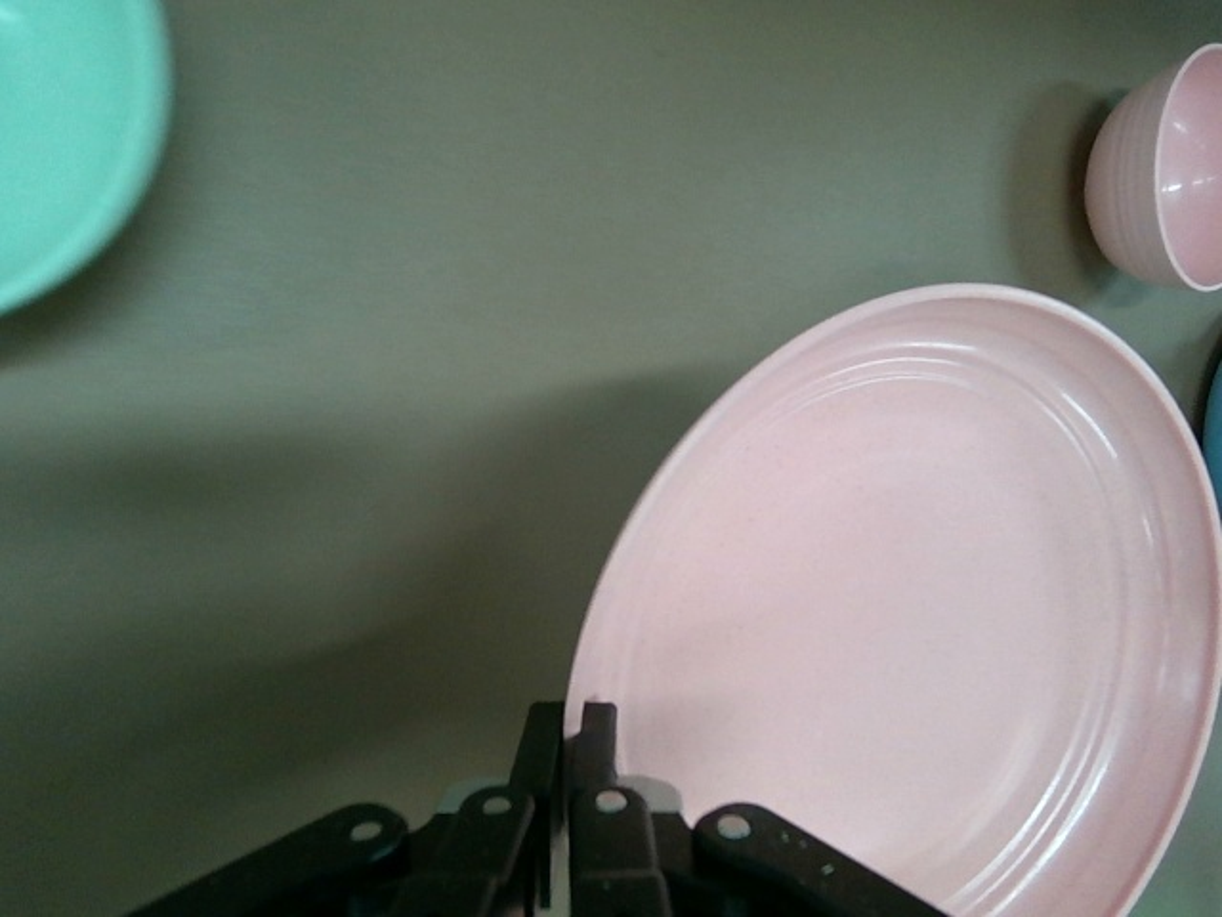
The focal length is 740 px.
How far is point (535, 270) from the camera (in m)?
0.273
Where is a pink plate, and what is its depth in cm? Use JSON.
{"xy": [905, 602], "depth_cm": 18.1}
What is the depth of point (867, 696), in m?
0.183
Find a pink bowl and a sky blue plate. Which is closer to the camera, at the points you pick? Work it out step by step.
Pink bowl: pixel (1156, 157), depth ≈ 37.8 cm
Sky blue plate: pixel (83, 62), depth ≈ 18.0 cm
Compare the depths: 18.0 < 37.8
Closer to the camera: sky blue plate
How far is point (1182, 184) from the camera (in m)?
0.440
